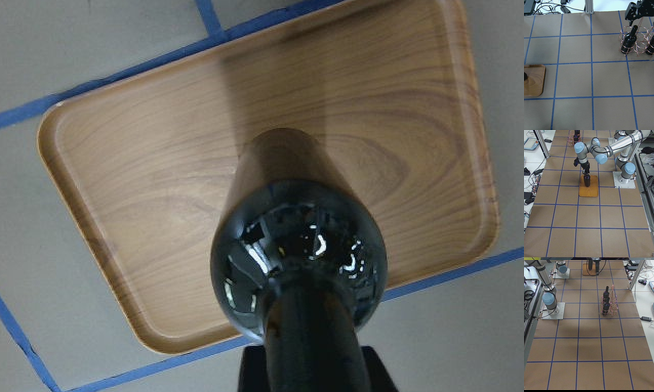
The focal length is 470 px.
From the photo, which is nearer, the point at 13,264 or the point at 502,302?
the point at 13,264

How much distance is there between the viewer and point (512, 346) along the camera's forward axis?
0.427 m

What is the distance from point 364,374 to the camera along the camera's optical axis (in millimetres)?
128

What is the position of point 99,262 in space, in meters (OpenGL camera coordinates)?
(-0.127, -0.052, -0.371)

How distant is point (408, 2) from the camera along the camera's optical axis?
0.318 metres

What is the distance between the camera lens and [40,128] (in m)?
0.334

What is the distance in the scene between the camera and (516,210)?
0.378 metres

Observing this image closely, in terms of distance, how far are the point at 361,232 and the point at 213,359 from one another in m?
0.277

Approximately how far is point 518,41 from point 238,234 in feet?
0.885

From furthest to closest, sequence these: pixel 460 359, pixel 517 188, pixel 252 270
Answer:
pixel 460 359
pixel 517 188
pixel 252 270

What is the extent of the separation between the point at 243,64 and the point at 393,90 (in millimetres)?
108

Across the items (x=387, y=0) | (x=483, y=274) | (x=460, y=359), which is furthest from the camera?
(x=460, y=359)

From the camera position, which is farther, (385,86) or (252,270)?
(385,86)

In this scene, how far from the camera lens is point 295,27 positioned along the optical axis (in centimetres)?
32.2

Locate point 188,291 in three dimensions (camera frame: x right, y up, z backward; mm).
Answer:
(-61, -78, -390)

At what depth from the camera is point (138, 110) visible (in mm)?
337

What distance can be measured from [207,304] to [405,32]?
0.848ft

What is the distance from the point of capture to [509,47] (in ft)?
1.090

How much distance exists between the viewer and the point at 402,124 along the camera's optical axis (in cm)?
34.8

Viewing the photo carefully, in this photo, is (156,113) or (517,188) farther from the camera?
(517,188)

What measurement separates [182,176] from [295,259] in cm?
20.0

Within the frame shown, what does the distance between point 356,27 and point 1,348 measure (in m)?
0.383

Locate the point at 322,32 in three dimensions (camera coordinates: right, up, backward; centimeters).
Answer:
(4.1, 11.1, -32.3)
